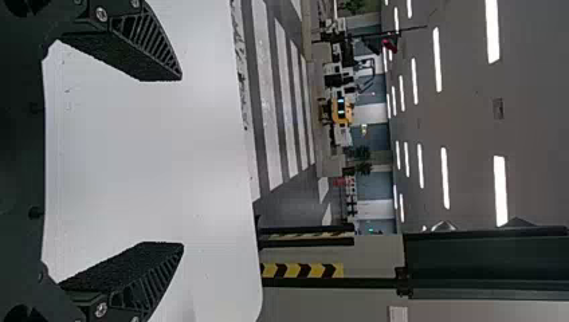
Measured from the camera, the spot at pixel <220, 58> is 53.6cm away.
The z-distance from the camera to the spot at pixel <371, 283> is 137.1cm.
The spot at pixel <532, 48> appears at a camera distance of 280.2cm.
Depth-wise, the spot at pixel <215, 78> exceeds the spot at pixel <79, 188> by 26.0cm.
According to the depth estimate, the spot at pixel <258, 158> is 288.8cm from the camera.
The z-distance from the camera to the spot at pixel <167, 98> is 37.5cm.
